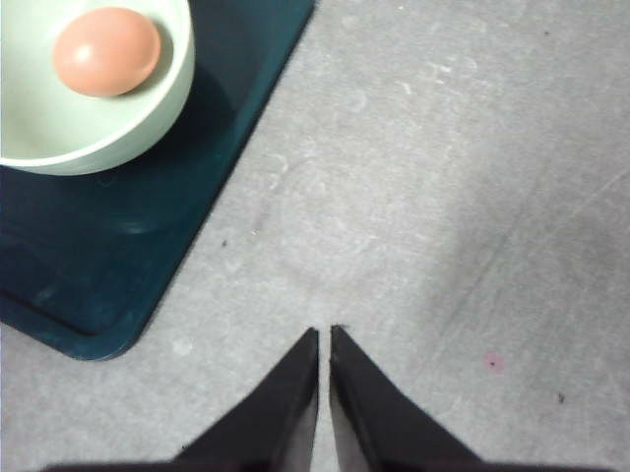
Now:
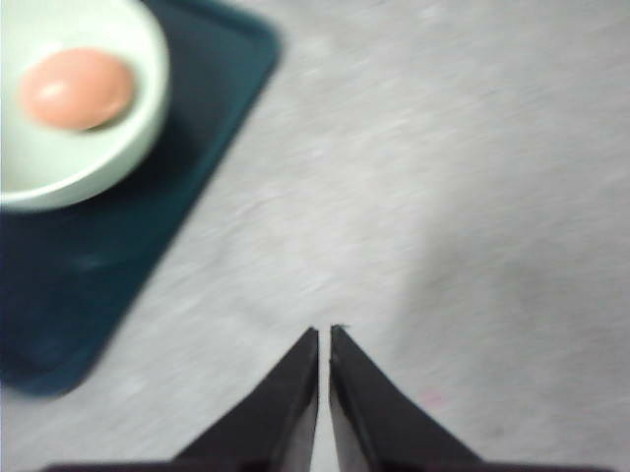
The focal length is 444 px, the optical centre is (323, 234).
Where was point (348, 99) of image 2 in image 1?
[390, 48]
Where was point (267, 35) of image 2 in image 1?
out of view
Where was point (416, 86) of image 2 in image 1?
[464, 29]
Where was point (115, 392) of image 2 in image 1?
[164, 355]
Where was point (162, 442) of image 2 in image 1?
[212, 403]
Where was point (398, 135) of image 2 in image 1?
[444, 84]
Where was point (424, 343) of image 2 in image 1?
[476, 305]
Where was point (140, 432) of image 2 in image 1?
[190, 393]
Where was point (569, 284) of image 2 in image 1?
out of view
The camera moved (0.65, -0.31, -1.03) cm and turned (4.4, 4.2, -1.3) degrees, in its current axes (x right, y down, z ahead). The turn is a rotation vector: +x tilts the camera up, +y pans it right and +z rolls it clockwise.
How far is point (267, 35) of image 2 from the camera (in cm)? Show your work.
Match in image 1: out of view, so can't triangulate
Estimated depth ≈ 32.0 cm
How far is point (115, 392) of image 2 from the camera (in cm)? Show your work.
Match in image 1: (164, 355)
Lens distortion: small
With the camera's turn undone = (164, 355) rotated by (-4.4, -4.2, 1.3) degrees = (118, 393)
Parallax in x = 118 − 115 = 3 px, too small to triangulate
Estimated depth ≈ 23.8 cm
